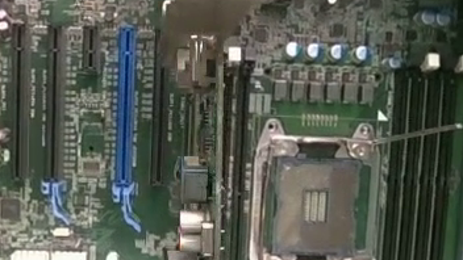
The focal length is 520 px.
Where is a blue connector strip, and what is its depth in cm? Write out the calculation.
Position in the image: (122, 179)
Edges: (122, 28), (127, 223)
Apparent size = sqrt((127 - 122)^2 + (223 - 28)^2) = 195 px
Real size: about 11.1 cm
Depth = focal length * real size / apparent size = 520 * 11.1 / 195 = 29.6 cm
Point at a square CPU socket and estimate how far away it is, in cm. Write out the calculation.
Position in the image: (316, 192)
Edges: (311, 256), (316, 160)
Apparent size = sqrt((316 - 311)^2 + (256 - 160)^2) = 96 px
Real size: about 5.8 cm
Depth = focal length * real size / apparent size = 520 * 5.8 / 96 = 31.4 cm
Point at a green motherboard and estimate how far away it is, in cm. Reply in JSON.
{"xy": [62, 229], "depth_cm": 30.9}
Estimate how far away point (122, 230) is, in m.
0.311
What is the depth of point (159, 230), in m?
0.312
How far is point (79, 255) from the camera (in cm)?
30.7
